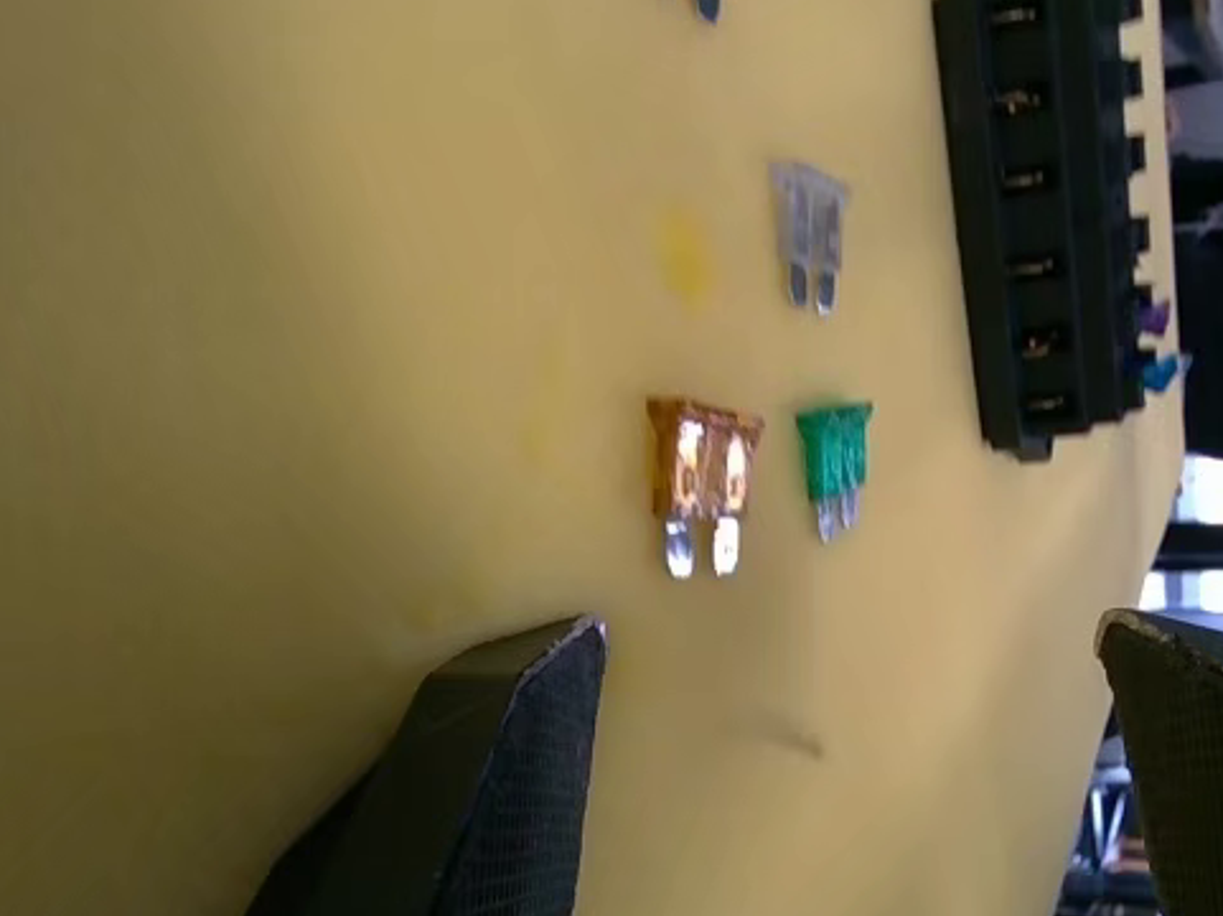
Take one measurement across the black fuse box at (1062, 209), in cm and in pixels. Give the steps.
Actual span ≈ 3.7 cm
Opposite edges: (958, 213), (1131, 207)
Span in the image = √((1131 − 958)² + (213 − 207)²) = 173 px
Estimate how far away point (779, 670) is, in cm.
12.9
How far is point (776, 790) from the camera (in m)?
0.13
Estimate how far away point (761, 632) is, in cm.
12.5
